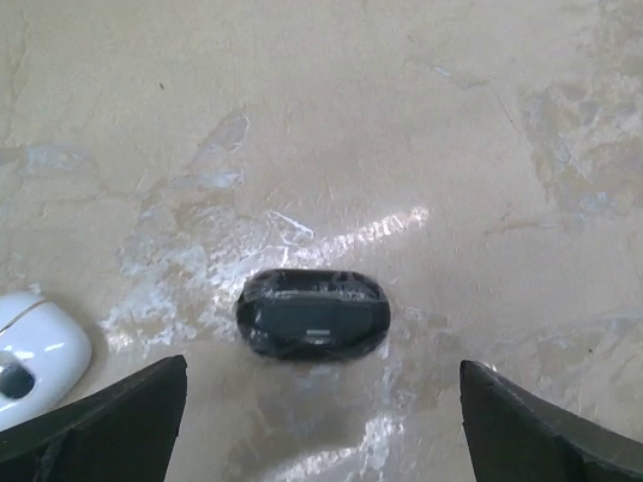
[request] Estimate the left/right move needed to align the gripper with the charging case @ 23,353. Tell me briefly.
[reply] 4.4 inches to the left.
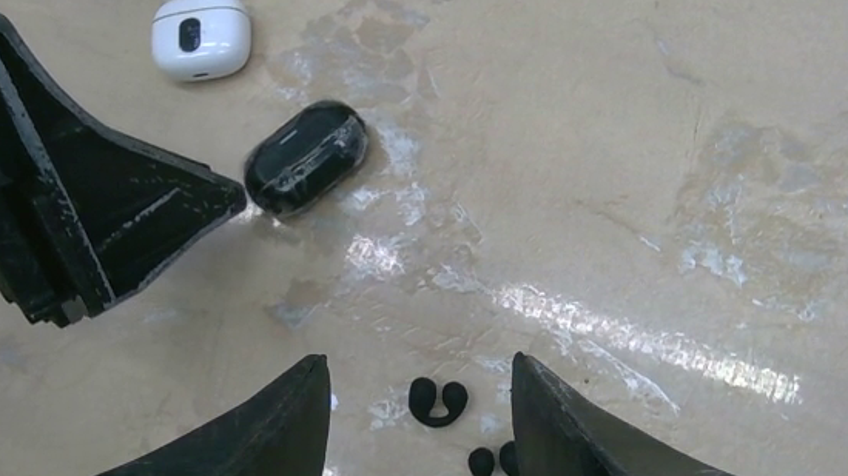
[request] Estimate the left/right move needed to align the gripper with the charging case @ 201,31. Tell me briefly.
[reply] 4.5 inches to the left.
